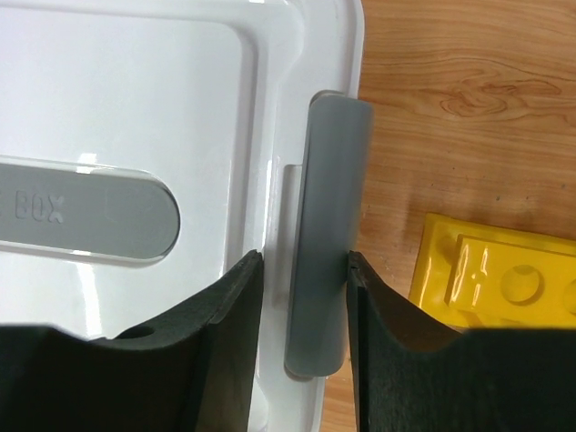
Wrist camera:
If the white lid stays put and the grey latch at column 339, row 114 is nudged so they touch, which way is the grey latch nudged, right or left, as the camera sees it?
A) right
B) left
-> B
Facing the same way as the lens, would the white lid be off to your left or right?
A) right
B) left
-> B
